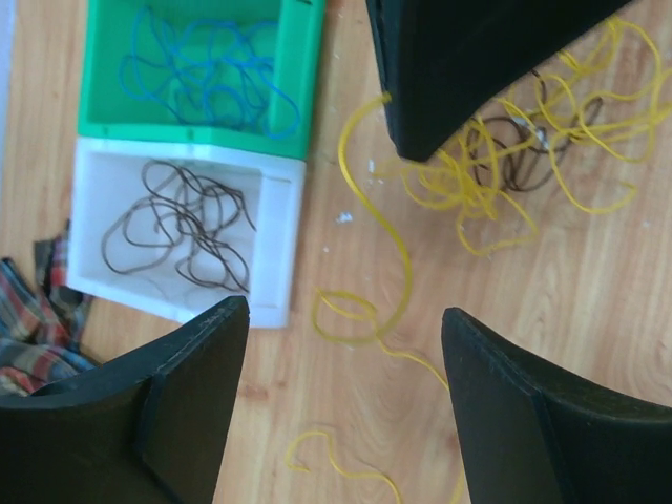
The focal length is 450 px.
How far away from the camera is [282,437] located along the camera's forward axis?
1.200ft

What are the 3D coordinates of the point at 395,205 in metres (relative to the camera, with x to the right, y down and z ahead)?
(0.042, -0.033, 0.317)

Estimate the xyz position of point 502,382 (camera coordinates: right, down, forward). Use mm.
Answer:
(33, 26, 90)

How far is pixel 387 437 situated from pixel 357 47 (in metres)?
0.282

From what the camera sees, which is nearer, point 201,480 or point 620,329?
point 201,480

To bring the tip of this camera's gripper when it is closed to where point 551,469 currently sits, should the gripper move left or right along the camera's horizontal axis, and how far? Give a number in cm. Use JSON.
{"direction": "right", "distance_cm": 3.1}

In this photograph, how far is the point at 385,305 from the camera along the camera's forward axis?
0.322m

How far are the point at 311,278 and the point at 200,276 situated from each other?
0.108 metres

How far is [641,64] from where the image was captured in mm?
247

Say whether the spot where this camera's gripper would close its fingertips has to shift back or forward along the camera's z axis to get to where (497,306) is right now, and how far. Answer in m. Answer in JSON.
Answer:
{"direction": "forward", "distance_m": 0.137}

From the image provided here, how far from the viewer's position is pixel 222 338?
4.80 inches

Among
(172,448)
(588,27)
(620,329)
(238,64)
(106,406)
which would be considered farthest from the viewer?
(238,64)

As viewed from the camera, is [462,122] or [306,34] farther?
[306,34]

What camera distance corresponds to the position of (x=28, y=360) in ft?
1.512

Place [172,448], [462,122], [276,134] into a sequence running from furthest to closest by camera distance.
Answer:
[276,134]
[462,122]
[172,448]

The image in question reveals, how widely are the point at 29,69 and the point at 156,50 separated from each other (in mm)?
239

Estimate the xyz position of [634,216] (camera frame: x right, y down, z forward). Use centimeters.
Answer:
(16.8, -2.0, 24.9)

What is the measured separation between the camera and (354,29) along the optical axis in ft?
1.084

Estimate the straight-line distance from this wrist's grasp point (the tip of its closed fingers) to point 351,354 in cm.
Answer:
19.5

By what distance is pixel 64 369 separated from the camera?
0.446m

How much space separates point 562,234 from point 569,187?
0.028m

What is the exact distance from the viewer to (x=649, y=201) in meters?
0.246

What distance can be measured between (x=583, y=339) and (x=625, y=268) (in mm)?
48

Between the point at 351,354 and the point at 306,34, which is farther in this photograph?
the point at 351,354

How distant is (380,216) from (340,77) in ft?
0.359

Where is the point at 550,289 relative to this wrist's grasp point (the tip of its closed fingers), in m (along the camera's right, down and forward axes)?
(0.127, 0.003, 0.122)

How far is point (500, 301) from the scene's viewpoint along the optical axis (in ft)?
0.934
